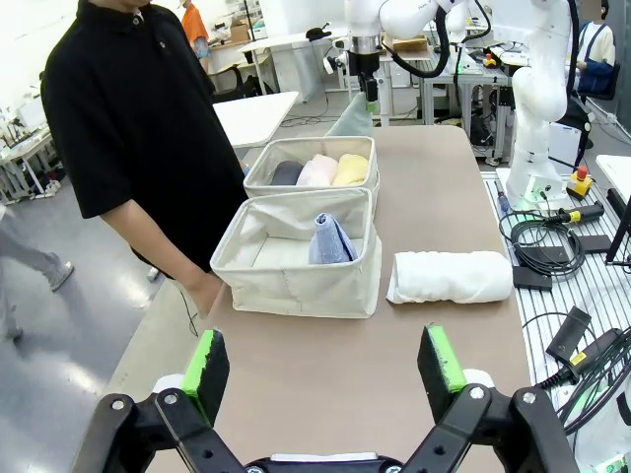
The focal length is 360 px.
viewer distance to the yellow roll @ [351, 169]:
33.4 inches
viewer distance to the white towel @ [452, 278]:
22.3 inches
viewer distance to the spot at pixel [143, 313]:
76.5 inches
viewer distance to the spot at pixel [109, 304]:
80.1 inches
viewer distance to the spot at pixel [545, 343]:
25.4 inches
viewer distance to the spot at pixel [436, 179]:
35.5 inches
